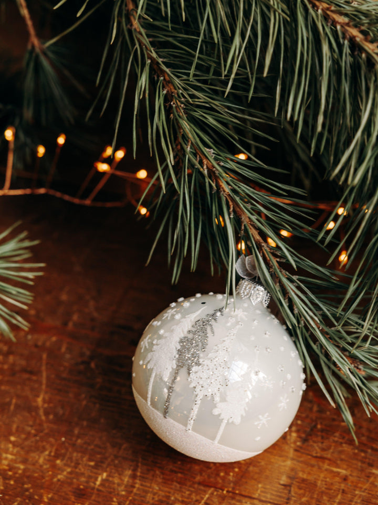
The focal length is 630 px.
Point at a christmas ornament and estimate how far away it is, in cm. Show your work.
Location: (219, 375)
Edge pixels: (212, 460), (239, 264)
Apparent size = sqrt((239 - 212)^2 + (460 - 264)^2) = 198 px
Real size ≈ 9.1 cm
Distance from the camera = focal length * real size / apparent size = 630 * 9.1 / 198 = 29.0 cm
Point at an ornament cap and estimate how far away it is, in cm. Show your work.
Location: (253, 292)
Edge pixels: (238, 284), (269, 301)
Apparent size = sqrt((269 - 238)^2 + (301 - 284)^2) = 35 px
Real size ≈ 1.7 cm
Distance from the camera = focal length * real size / apparent size = 630 * 1.7 / 35 = 30.6 cm
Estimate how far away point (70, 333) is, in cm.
38.1
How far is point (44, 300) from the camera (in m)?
0.40
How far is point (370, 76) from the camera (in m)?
0.25
